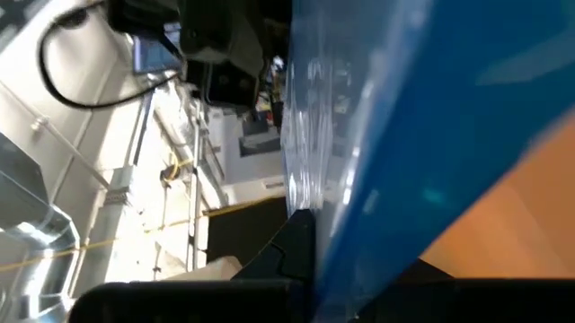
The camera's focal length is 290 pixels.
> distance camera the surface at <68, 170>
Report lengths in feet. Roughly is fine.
8 ft
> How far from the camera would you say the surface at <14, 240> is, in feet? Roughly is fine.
6 ft
